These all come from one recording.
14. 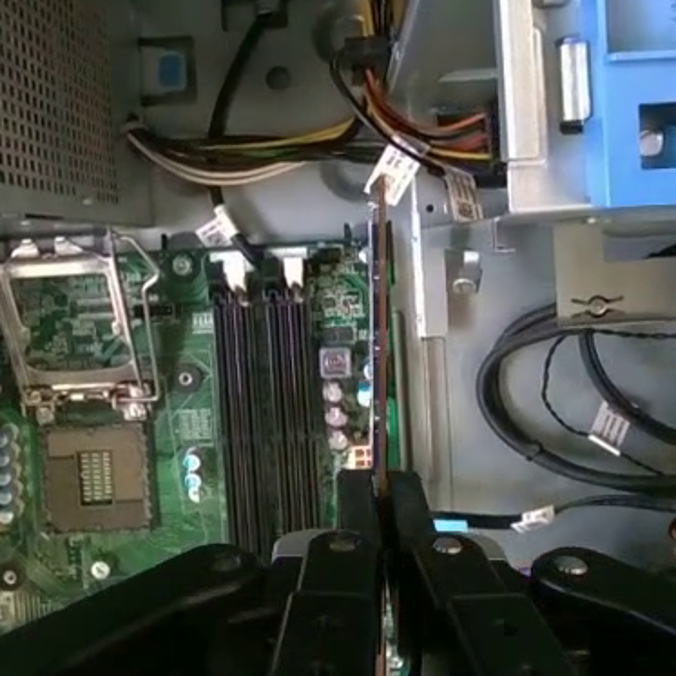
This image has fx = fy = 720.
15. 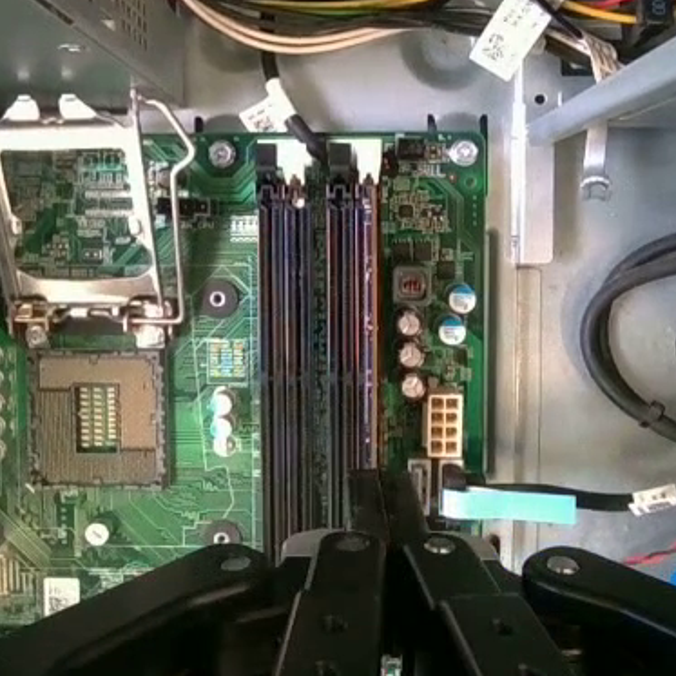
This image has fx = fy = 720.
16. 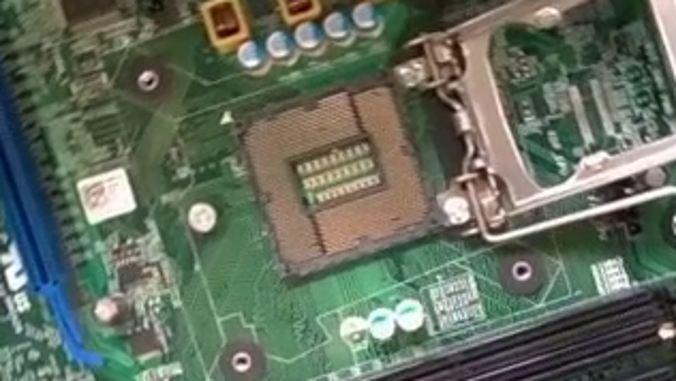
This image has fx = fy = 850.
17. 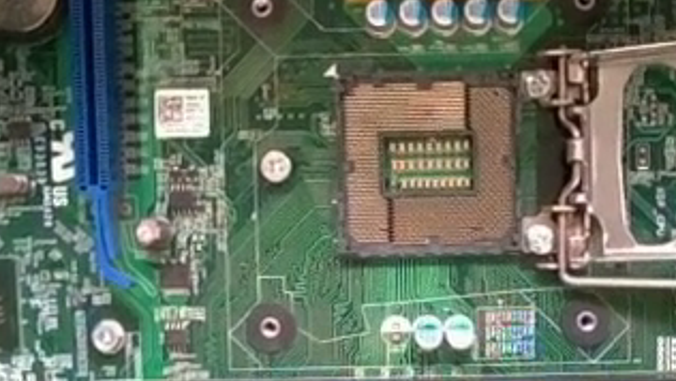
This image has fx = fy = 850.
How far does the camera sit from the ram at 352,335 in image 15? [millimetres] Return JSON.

{"estimate_mm": 210}

